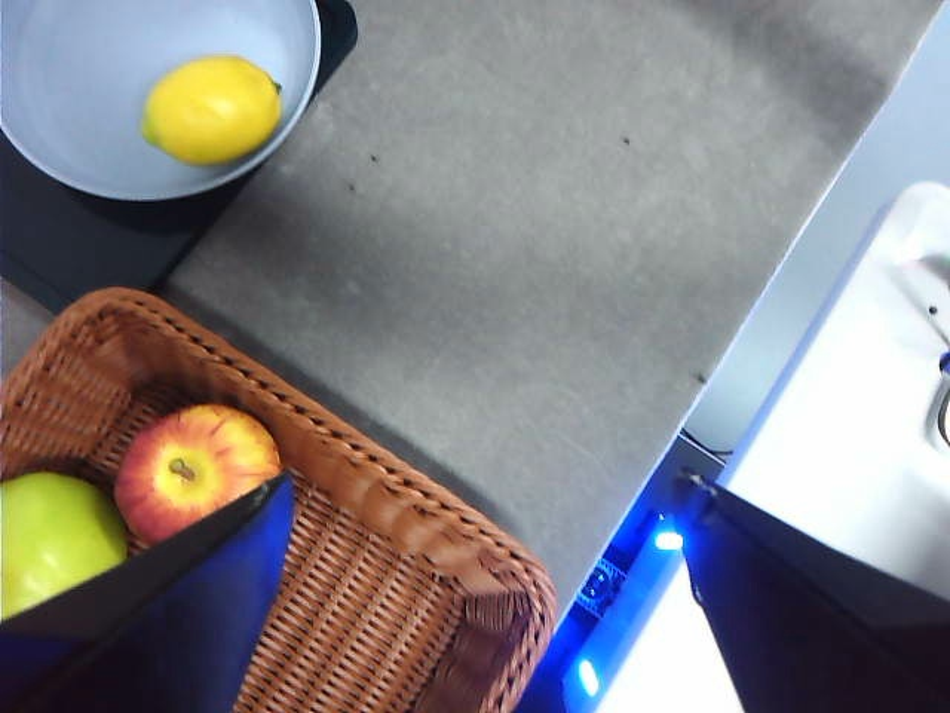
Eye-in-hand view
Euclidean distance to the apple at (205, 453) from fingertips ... 9.1 inches
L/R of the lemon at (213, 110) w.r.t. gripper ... Left
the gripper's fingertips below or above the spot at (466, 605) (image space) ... Above
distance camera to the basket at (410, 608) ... 3.2 inches
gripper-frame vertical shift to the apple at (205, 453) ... Down: 3.3 inches
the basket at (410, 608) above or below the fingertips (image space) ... Below
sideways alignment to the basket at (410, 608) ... Left: 0.4 inches
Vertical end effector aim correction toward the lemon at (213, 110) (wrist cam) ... Up
